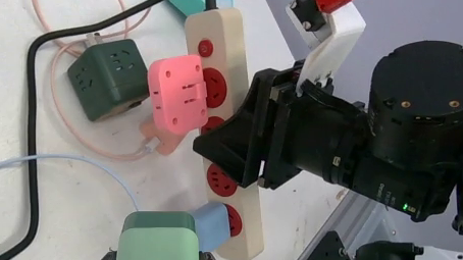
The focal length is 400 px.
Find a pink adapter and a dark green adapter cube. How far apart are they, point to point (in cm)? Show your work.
Pink adapter: pixel (175, 82), depth ≈ 33.3 cm
Dark green adapter cube: pixel (108, 76), depth ≈ 35.6 cm
Offset in the image plane ≈ 6.2 cm
Depth offset = 35.6 - 33.3 = 2.3 cm
Distance = √(offset in the image plane² + depth offset²) = √(6.2² + 2.3²) = 6.6 cm
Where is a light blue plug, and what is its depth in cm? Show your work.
Location: (212, 219)
Edges: (207, 202), (217, 247)
Size in pixels = √((217 - 207)² + (247 - 202)²) = 46 px
Real size ≈ 4.5 cm
Distance = focal length · real size / size in pixels = 400 · 4.5 / 46 = 39.1 cm
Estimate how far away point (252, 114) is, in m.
0.32
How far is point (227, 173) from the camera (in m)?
0.36
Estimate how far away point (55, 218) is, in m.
0.36
